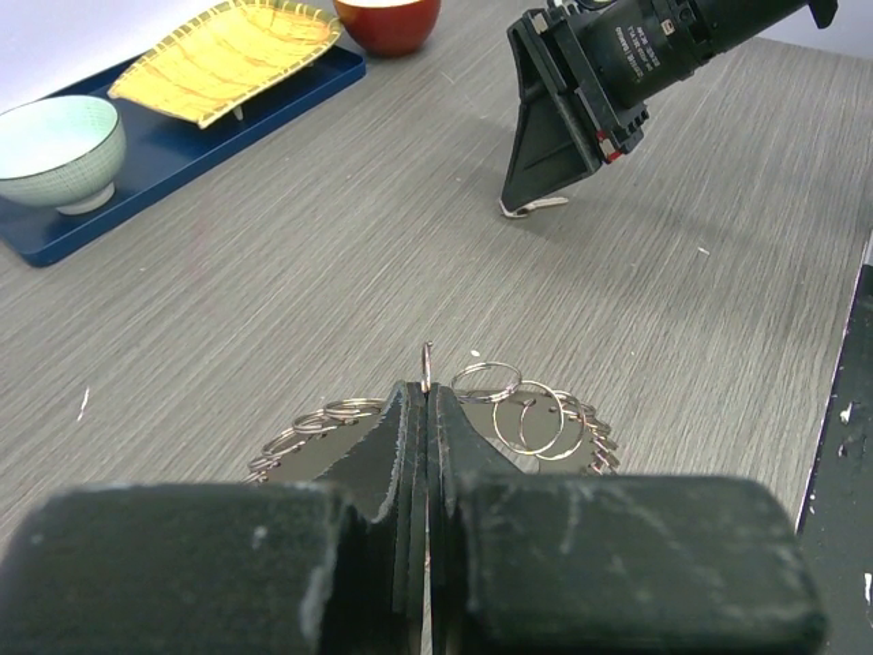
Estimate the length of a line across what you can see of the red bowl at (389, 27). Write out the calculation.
Actual size ≈ 8.8 cm
Edges: (345, 28), (433, 28)
Size in the image = 433 - 345 = 88 px
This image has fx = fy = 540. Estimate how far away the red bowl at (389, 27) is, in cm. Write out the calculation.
Distance from the camera = focal length * actual size / size in the image = 540 * 8.8 / 88 = 54.0 cm
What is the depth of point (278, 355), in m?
0.338
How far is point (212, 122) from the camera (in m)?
0.497
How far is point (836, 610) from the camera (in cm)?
23.8
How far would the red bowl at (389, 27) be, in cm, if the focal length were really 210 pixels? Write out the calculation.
Distance from the camera = focal length * actual size / size in the image = 210 * 8.8 / 88 = 21.0 cm
